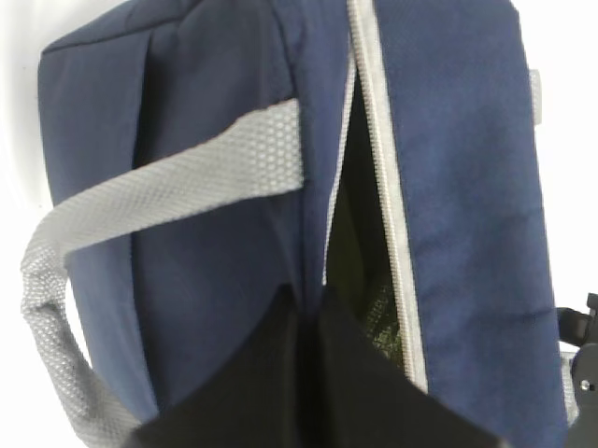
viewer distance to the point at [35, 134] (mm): 288
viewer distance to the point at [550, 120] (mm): 428
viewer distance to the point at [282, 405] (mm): 66
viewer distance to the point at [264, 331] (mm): 91
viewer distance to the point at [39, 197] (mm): 291
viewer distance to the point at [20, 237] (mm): 288
